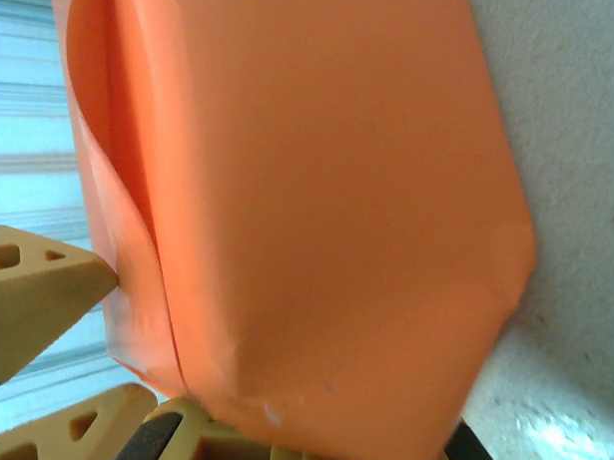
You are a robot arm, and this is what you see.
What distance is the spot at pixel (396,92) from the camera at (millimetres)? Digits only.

78

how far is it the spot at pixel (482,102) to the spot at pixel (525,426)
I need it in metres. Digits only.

0.076

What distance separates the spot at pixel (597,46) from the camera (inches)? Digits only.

2.8

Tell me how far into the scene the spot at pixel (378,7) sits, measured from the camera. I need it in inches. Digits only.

3.1

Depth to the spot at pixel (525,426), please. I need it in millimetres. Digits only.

93

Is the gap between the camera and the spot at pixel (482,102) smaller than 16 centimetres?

yes

